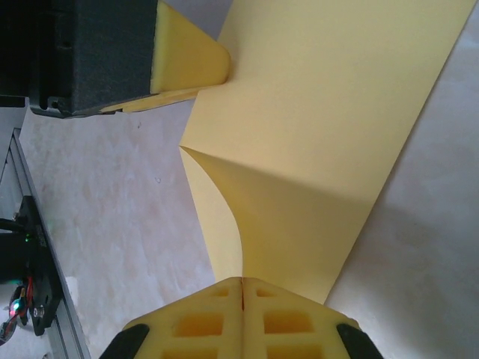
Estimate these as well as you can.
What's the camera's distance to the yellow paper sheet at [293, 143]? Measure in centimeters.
13.6 centimeters
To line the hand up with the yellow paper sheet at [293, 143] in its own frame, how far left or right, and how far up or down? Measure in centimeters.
2.5 centimeters right and 2.9 centimeters up
